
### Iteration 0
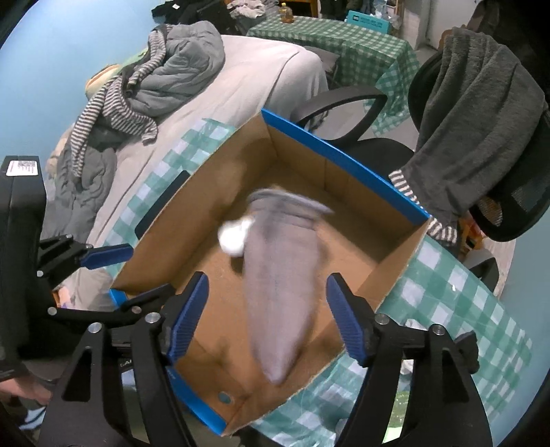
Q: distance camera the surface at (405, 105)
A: ~1.023 metres
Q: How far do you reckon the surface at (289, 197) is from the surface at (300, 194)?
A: ~0.069 metres
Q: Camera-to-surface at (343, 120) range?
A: ~1.159 metres
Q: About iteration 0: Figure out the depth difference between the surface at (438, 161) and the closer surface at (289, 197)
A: ~0.154 metres

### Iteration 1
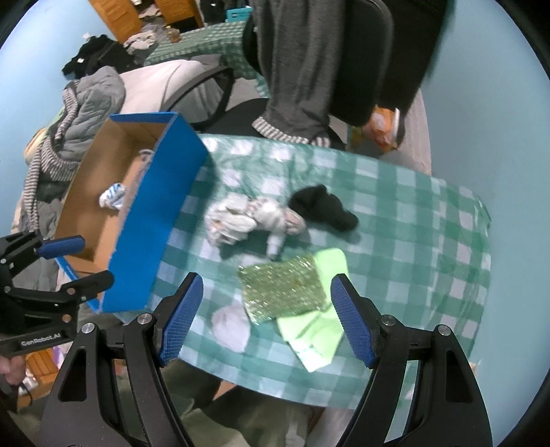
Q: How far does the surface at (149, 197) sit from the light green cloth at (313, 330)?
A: ~0.283 metres
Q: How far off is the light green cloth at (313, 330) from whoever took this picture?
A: ~0.248 metres
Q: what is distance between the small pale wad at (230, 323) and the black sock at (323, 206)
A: ~0.190 metres
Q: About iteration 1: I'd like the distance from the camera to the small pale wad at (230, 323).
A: ~0.242 metres

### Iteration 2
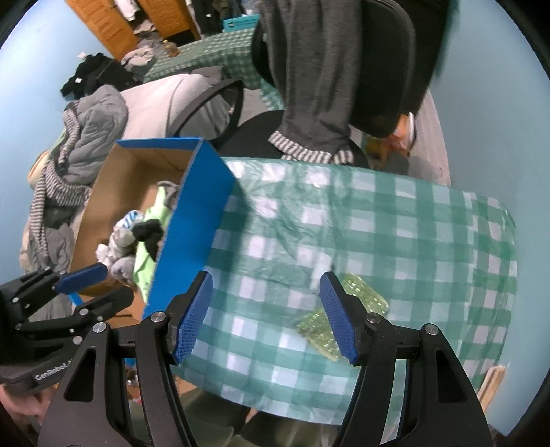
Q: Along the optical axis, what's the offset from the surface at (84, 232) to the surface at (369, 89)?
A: ~0.083 metres
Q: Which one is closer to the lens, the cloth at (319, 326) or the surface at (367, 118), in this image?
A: The cloth at (319, 326)
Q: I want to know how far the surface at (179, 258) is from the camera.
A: ~0.246 metres

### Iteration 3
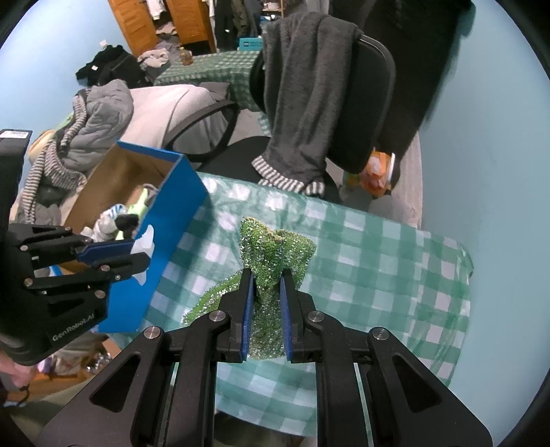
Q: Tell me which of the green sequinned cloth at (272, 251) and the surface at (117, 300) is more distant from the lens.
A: The surface at (117, 300)
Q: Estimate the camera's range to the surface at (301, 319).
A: ~0.075 metres

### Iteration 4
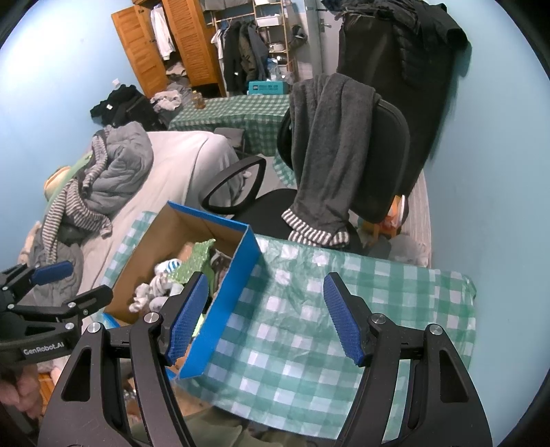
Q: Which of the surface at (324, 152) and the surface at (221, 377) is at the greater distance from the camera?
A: The surface at (324, 152)
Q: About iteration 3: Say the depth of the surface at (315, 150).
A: ~0.563 metres
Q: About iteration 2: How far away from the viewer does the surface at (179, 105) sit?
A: ~0.909 metres
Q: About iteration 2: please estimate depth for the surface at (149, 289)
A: ~0.198 metres
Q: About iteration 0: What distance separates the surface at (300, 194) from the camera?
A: ~0.309 metres
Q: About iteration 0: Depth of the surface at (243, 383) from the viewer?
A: ~0.244 metres
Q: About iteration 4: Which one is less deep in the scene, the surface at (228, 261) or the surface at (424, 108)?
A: The surface at (228, 261)
